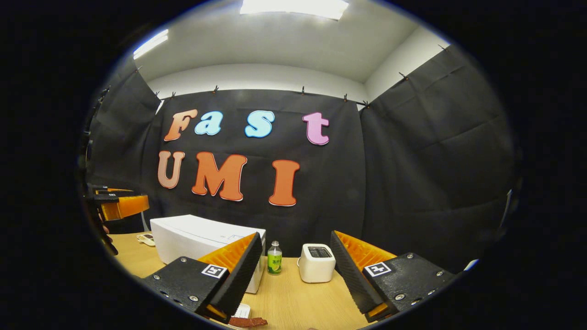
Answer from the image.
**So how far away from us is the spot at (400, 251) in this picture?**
48.2 centimetres

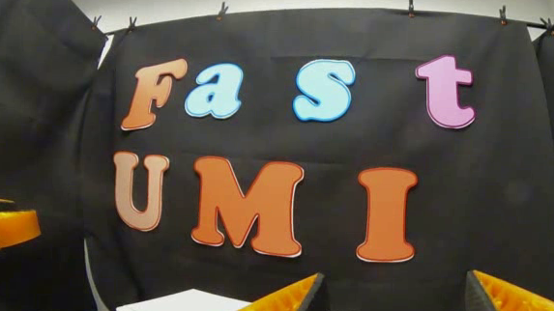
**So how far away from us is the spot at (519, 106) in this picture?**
70.6 centimetres

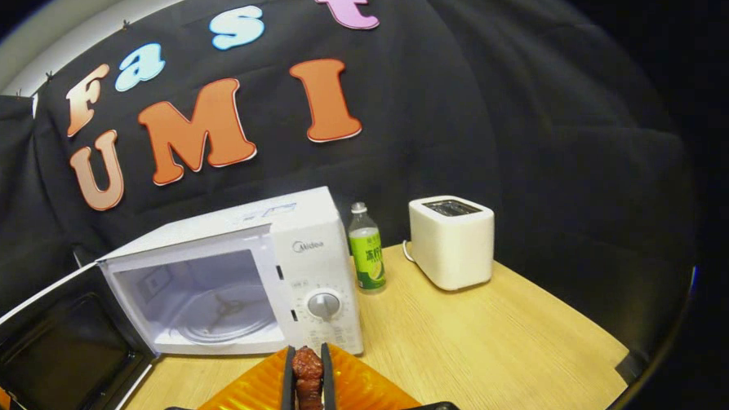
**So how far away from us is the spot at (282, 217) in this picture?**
32.2 centimetres

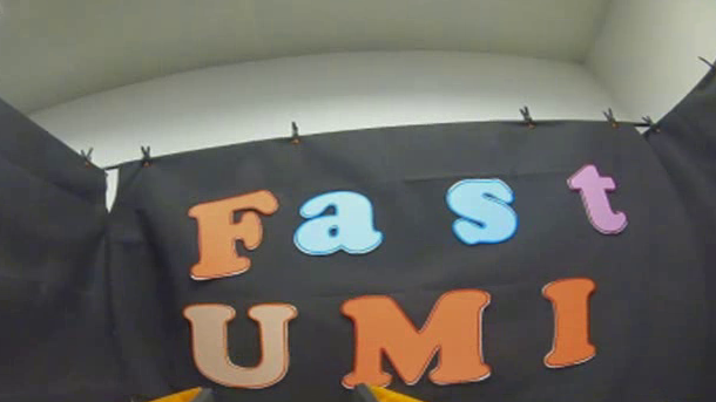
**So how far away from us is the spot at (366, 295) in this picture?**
89.2 centimetres

